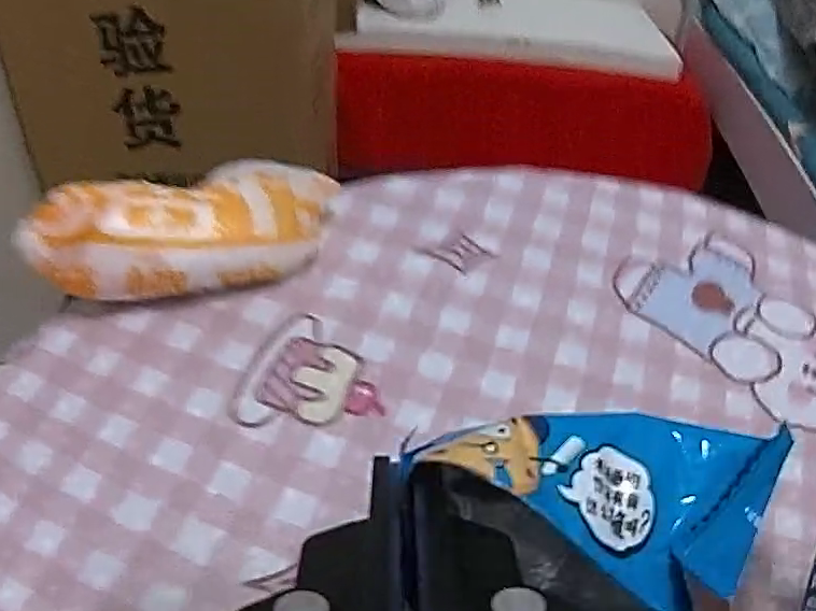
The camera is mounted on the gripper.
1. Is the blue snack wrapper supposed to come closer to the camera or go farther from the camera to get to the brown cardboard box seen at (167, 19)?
Farther
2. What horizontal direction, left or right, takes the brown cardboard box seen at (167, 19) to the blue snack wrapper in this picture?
Right
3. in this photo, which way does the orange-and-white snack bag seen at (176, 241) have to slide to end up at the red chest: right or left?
Right
